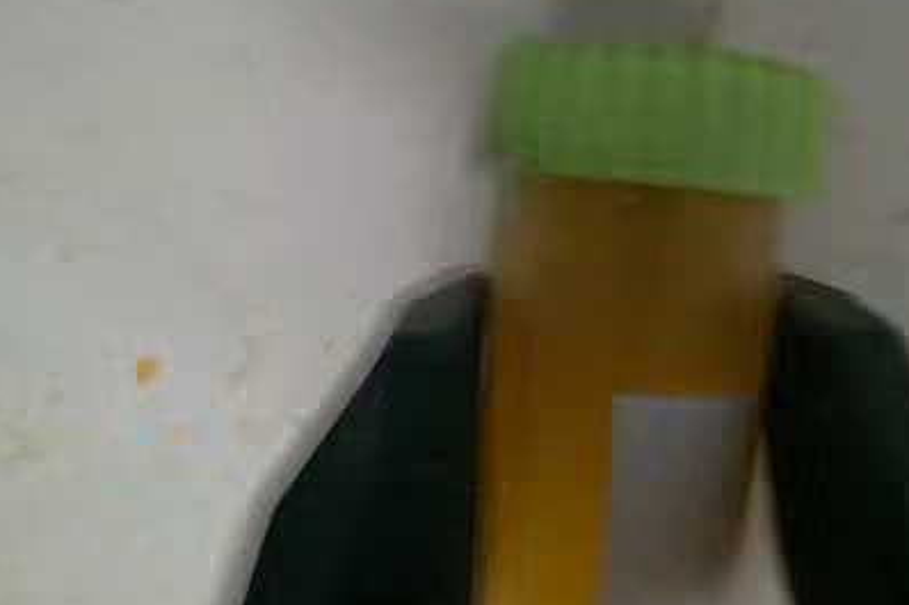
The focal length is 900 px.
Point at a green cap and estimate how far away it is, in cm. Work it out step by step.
Pixel: (679, 117)
Endpoints: (655, 183), (670, 49)
Apparent span = sqrt((670 - 655)^2 + (183 - 49)^2) = 135 px
Physical span ≈ 1.1 cm
Distance from the camera = focal length * physical span / apparent span = 900 * 1.1 / 135 = 7.3 cm
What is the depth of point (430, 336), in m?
0.08
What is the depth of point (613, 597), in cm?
8.3
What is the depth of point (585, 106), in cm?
7.6
